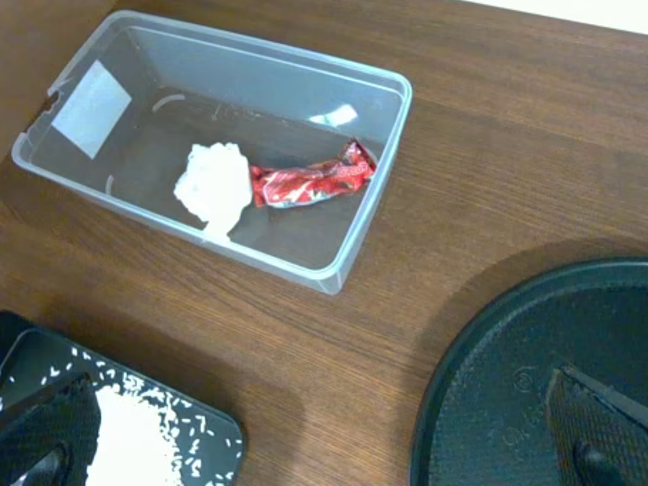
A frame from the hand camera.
For the white tissue at pixel column 212, row 191, the width is 7.3 cm.
